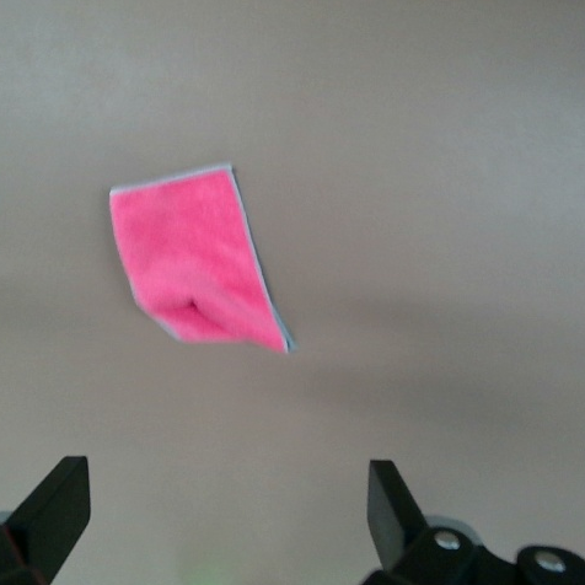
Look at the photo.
How about the towel, does it exceed 0.06 m across? Yes or no? -> yes
Please tell me the depth of the towel as seen from the camera. Tell me briefly. -> It's roughly 0.505 m from the lens.
